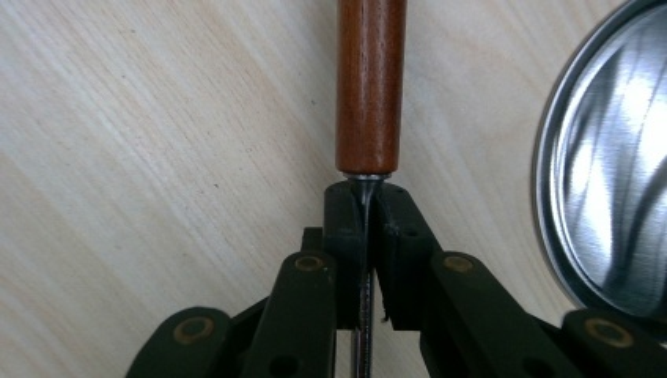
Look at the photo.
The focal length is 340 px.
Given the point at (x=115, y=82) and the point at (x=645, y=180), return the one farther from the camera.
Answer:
point at (x=645, y=180)
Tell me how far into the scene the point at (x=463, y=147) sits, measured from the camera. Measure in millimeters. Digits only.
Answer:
125
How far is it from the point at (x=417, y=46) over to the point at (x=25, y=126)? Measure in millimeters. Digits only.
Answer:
130
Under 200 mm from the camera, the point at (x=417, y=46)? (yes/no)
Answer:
Yes
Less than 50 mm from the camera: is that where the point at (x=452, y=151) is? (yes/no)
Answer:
No
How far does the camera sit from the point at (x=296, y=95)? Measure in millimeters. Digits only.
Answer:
116
